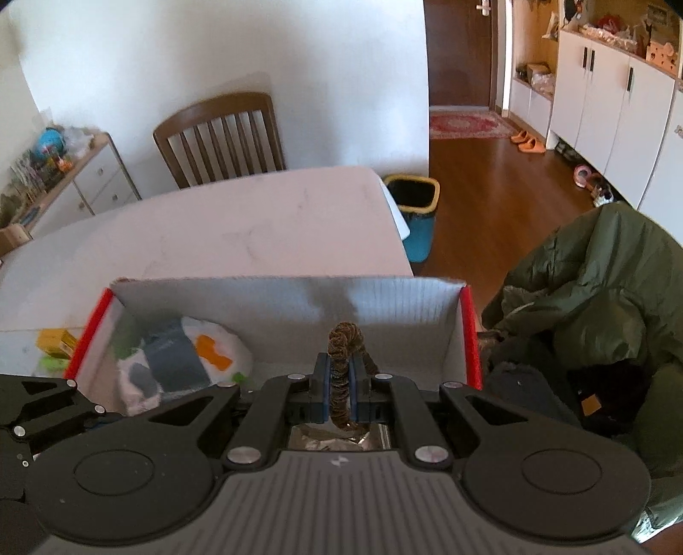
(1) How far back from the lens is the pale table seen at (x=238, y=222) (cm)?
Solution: Depth: 42.5 centimeters.
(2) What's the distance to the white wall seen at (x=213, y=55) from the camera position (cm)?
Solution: It's about 82.9 centimeters away.
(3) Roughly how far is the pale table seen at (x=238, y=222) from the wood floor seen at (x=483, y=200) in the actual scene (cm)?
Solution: The distance is about 151.4 centimeters.
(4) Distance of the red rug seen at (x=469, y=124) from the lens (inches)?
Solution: Around 85.8 inches.
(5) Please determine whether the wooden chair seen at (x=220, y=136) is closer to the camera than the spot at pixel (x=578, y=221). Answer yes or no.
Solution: No
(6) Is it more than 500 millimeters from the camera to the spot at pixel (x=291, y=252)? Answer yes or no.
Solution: No
